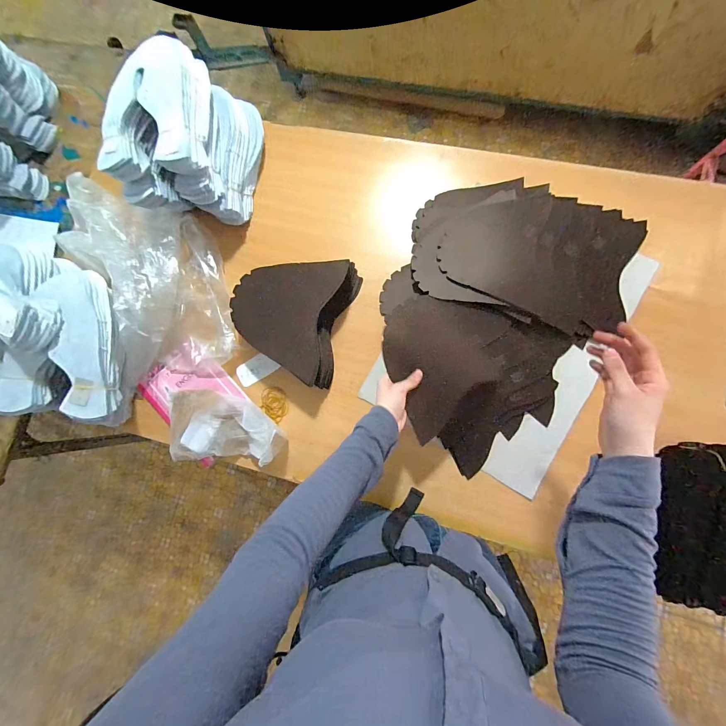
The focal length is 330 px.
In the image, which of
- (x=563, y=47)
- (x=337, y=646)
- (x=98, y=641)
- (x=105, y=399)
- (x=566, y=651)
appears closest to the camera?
(x=337, y=646)

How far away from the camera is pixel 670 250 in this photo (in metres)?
0.771

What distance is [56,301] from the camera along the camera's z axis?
1.939 ft

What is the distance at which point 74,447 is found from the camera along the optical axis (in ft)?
3.096

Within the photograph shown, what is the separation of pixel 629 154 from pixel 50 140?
1.908 metres

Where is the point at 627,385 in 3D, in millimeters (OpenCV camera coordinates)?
(295, 25, 364)

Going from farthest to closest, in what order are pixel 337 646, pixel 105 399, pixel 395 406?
pixel 105 399, pixel 395 406, pixel 337 646

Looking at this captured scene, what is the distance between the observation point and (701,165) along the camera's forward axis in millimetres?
1192

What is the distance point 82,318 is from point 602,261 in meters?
0.988

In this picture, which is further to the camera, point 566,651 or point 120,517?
point 120,517

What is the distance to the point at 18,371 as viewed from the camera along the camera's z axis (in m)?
0.599

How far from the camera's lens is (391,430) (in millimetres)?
501

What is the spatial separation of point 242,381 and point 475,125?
1436 mm

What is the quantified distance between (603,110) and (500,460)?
140.5cm

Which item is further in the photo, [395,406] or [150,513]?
[150,513]

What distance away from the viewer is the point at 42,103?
0.810 meters

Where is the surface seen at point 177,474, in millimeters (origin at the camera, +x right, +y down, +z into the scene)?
(-794, 478, 1400)

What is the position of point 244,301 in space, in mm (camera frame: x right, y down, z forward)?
(-239, -123, 659)

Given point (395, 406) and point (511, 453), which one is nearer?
point (395, 406)

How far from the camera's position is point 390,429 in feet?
1.641

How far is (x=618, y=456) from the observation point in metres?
0.366

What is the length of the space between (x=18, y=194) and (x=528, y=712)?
1265mm

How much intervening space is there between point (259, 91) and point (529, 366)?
1.810 m
